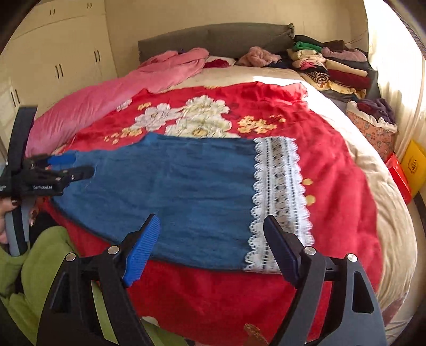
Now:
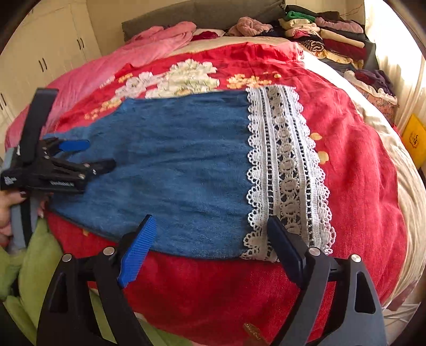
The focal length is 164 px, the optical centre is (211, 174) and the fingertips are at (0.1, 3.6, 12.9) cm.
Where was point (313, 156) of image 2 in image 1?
[302, 200]
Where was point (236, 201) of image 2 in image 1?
[240, 229]
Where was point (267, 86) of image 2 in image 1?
[272, 136]
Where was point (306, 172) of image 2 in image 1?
[295, 211]
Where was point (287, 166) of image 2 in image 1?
[282, 205]
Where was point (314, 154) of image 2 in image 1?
[303, 198]
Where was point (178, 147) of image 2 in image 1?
[197, 187]
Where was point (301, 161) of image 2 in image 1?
[292, 203]
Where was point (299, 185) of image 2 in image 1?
[290, 219]
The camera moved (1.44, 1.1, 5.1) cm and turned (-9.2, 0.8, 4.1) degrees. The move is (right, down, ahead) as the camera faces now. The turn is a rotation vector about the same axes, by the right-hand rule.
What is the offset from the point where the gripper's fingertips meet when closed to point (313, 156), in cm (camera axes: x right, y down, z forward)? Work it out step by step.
In image 1: (302, 200)
Lens distortion: too large to triangulate
Depth by eye ~ 12.5 cm
Right of the camera ~ 9.1 cm
Down from the camera ~ -1.6 cm
From the fingertips = (right, down, depth) - fingertips = (9.1, -1.6, 12.5) - (0.1, 3.6, 12.9) = (9.0, -5.2, -0.4) cm
Between the fingers? no
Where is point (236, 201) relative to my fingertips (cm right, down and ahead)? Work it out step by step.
In image 1: (240, 229)
Lens distortion: small
With the camera's turn undone = (240, 229) rotated by (9.2, -0.8, -4.1) degrees = (239, 199)
Disparity in x = 239 - 236 = 3 px, too small to triangulate
Depth by eye ~ 12.5 cm
Right of the camera = (x - centre x) * depth / focal length = (236 - 211) * 12.5 / 164 = 1.9 cm
Down from the camera = (y - centre y) * depth / focal length = (201 - 174) * 12.5 / 164 = 2.1 cm
From the fingertips = (right, down, depth) - fingertips = (1.9, 2.1, 12.5) - (0.1, 3.6, 12.9) = (1.8, -1.5, -0.4) cm
Between the fingers? maybe
